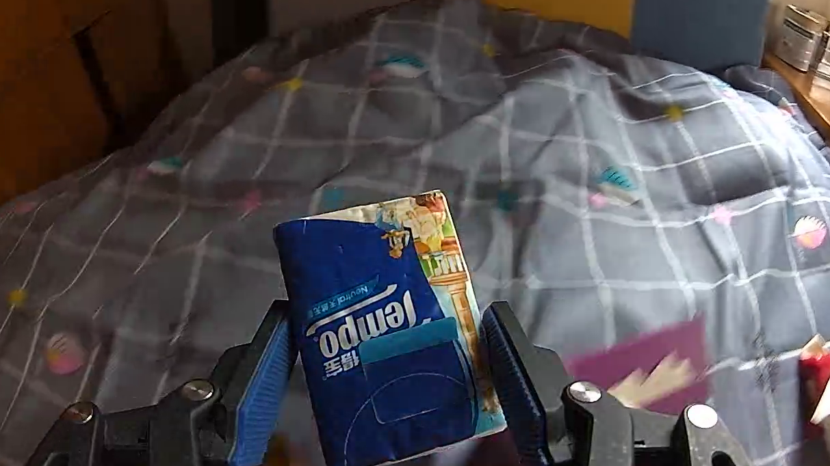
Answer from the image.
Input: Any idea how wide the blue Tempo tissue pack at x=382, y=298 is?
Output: 49 mm
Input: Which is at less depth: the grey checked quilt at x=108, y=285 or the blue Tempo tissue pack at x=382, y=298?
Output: The blue Tempo tissue pack
